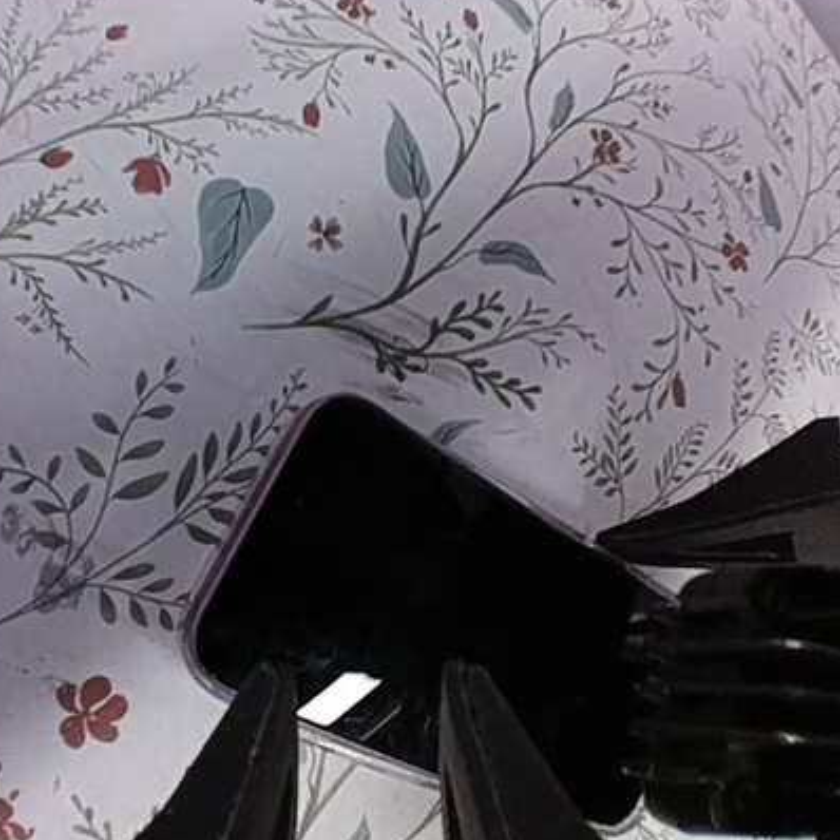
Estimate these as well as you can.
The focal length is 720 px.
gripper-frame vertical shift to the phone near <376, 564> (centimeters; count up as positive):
-2.7
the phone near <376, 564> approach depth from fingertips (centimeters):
5.6
